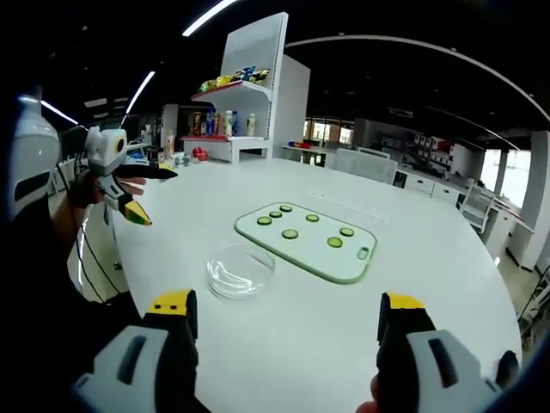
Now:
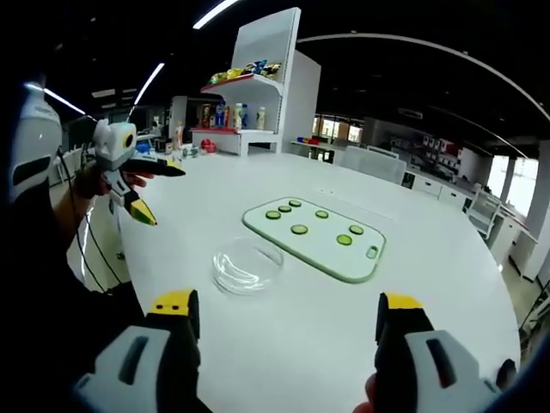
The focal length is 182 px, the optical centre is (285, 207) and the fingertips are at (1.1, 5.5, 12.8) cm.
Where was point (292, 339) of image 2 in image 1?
[285, 340]
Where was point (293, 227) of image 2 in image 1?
[284, 232]
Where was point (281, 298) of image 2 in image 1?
[274, 302]
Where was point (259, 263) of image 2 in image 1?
[251, 268]
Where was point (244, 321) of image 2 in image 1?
[239, 324]
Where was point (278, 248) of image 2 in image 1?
[269, 253]
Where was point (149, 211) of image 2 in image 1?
[144, 211]
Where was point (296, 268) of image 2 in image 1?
[287, 272]
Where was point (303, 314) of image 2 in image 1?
[296, 316]
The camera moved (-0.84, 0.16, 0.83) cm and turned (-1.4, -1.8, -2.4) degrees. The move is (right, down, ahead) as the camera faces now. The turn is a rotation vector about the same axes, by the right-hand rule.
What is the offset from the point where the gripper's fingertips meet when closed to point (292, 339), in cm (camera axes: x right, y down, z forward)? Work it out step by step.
Match in image 1: (285, 340)
Lens distortion: too large to triangulate
Depth by eye: about 16.1 cm
Right of the camera: about 0.8 cm
Down from the camera: about 14.5 cm
Offset = (right, down, depth) - fingertips = (0.8, 14.5, 16.1) - (1.1, 5.5, 12.8) = (-0.3, 9.0, 3.3) cm
If I closed now, would that point be between the fingertips? no
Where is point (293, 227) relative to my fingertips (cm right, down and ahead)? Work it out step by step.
Match in image 1: (284, 232)
Lens distortion: small
Without the rotation = (284, 232) rotated by (1.4, 1.8, 2.4) degrees = (289, 228)
Shift in x = 289 - 293 = -4 px, too small to triangulate
Depth by eye: about 36.3 cm
Right of the camera = (x - centre x) * depth / focal length = (293 - 285) * 36.3 / 182 = 1.6 cm
Down from the camera = (y - centre y) * depth / focal length = (227 - 207) * 36.3 / 182 = 4.0 cm
Offset = (right, down, depth) - fingertips = (1.6, 4.0, 36.3) - (1.1, 5.5, 12.8) = (0.5, -1.5, 23.5) cm
If I closed now, would that point be between the fingertips? no
